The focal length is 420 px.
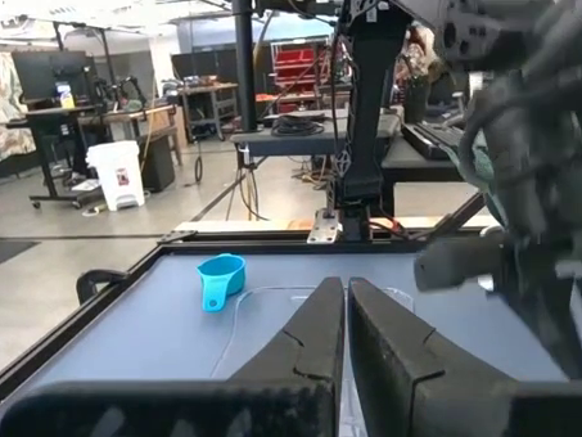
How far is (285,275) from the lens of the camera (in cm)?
70.6

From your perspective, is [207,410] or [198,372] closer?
[207,410]

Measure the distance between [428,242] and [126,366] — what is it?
52.8cm

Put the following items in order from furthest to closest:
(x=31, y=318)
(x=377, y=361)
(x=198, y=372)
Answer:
(x=31, y=318) → (x=198, y=372) → (x=377, y=361)

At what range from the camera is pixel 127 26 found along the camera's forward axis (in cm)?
493.5

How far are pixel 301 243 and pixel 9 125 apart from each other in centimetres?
500.1

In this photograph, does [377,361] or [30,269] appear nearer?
[377,361]

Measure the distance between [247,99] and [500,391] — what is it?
130.3 cm

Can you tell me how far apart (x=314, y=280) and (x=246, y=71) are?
2.626 ft

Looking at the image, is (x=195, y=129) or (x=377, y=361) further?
(x=195, y=129)

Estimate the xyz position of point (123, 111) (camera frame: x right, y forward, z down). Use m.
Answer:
(-1.887, 4.779, -1.214)

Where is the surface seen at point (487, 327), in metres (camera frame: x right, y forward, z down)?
(0.251, 0.517, 0.138)

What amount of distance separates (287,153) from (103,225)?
10.454ft

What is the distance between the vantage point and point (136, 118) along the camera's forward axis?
15.473 feet

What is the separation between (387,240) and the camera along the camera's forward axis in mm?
768

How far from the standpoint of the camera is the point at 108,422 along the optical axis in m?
0.036

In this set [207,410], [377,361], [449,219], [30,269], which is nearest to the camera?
[207,410]

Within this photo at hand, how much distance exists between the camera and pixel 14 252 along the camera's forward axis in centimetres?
349.0

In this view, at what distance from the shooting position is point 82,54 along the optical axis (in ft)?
15.583

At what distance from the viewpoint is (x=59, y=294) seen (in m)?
2.688

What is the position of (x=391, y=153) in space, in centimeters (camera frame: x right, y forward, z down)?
(29.7, 122.1, -19.2)

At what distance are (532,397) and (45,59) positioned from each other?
5.559 meters

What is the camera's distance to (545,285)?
0.247 metres
